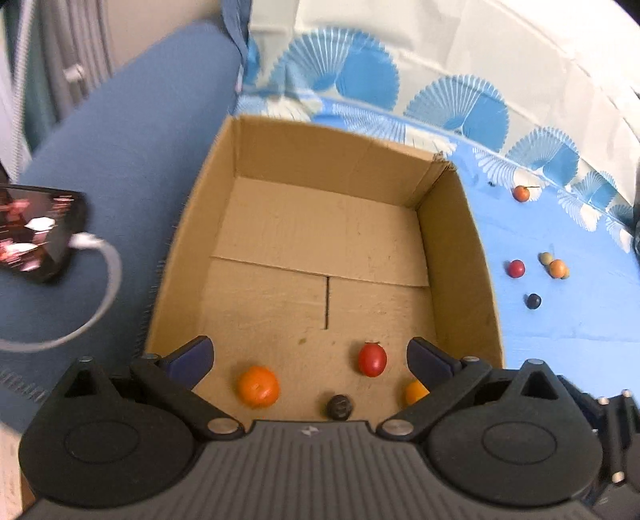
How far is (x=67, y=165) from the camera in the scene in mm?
196

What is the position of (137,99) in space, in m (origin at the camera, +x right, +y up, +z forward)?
(-0.207, 0.198, 0.265)

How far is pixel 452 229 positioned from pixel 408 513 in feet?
1.108

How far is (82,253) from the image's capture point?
0.559 feet

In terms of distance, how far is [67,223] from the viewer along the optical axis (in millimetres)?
159

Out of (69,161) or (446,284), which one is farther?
(446,284)

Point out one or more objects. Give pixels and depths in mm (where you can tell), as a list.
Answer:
- blue cloth (560, 320): 399 mm
- dark round fruit (339, 406): 242 mm
- red tomato (372, 359): 273 mm
- open cardboard box (456, 224): 318 mm
- smaller orange fruit (414, 392): 259 mm
- phone (36, 232)

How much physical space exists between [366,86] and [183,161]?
0.415m

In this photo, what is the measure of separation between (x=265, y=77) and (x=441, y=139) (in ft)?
1.244

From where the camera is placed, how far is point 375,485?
0.132 ft

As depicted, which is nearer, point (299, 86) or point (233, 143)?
point (233, 143)

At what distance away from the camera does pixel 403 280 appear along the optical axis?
354 millimetres

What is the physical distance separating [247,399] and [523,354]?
1.312 feet

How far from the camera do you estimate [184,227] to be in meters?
0.219

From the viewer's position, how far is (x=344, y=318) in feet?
1.050

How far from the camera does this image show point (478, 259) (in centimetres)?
27.3

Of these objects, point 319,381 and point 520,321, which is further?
point 520,321

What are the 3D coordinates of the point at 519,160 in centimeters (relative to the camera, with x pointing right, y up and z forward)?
(53.5, 27.7, 59.6)
